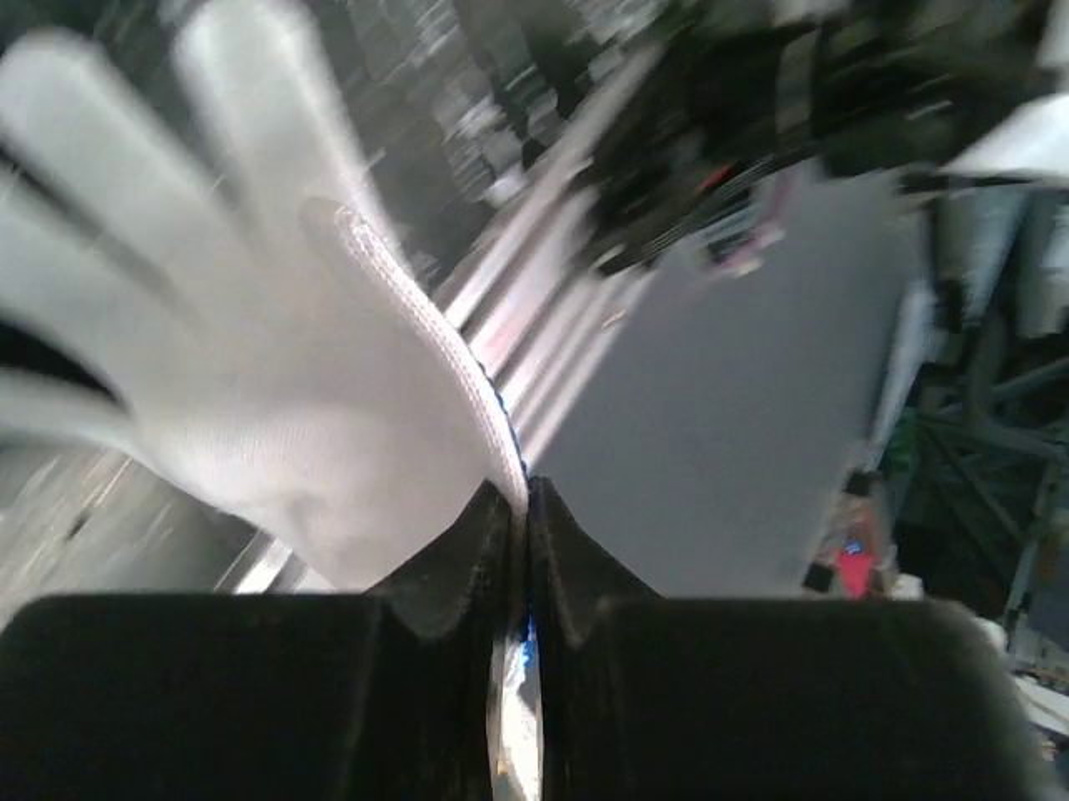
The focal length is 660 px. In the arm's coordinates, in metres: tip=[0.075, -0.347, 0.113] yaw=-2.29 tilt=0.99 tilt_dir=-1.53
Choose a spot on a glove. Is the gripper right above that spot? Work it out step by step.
Glove: pixel (291, 382)
Going straight down, the gripper lands at: (392, 444)
Error right in the image ~ -0.015 m
Error up in the image ~ 0.016 m
Image right, in the arm's axes = (cos(yaw), sin(yaw)) = (cos(-2.29), sin(-2.29)) = (-0.659, -0.752)
Image up, in the arm's axes = (-sin(yaw), cos(yaw)) = (0.752, -0.659)
Move = error right * image right + error up * image up = -0.015 * (-0.659, -0.752) + 0.016 * (0.752, -0.659) = (0.022, 0.001) m
Goal = tip + move = (0.075, -0.347) + (0.022, 0.001) = (0.097, -0.346) m
Distance to move = sqrt(0.022**2 + 0.001**2) = 0.022 m
Lined up (within 0.02 m)? 0.022 >= 0.02, so no
